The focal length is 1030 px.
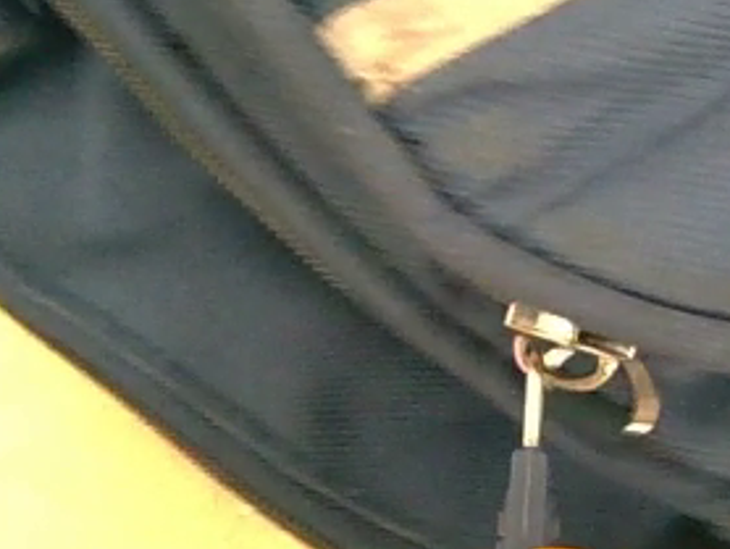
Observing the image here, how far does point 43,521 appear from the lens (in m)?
0.185

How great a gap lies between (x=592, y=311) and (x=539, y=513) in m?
0.019

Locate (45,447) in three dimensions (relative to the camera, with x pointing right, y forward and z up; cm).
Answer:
(-5.4, 18.6, -3.0)

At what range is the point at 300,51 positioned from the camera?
89 mm

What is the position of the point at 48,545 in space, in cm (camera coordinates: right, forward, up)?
(-5.3, 18.4, -4.6)

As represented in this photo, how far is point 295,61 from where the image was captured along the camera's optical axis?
9.0cm

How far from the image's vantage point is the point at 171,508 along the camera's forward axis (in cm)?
18.2

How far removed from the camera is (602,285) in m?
0.093

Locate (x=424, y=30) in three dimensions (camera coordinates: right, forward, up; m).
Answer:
(0.005, 0.087, 0.021)

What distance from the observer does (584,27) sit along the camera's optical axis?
0.288 ft

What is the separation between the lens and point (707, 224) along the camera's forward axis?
0.094 meters

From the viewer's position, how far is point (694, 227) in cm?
9.4

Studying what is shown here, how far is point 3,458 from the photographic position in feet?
0.615
